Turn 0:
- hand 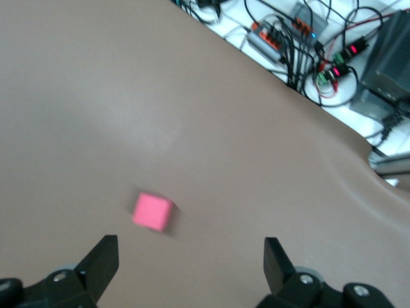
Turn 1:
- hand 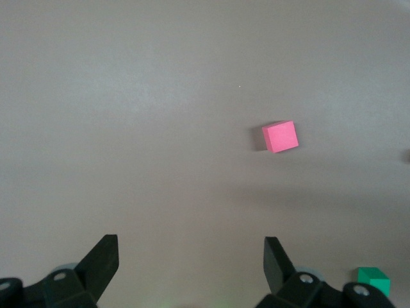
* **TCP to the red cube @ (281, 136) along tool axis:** 40.6 cm.
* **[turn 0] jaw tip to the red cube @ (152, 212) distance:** 36.0 cm.
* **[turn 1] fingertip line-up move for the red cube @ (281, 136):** 17.8 cm right, 7.3 cm up.
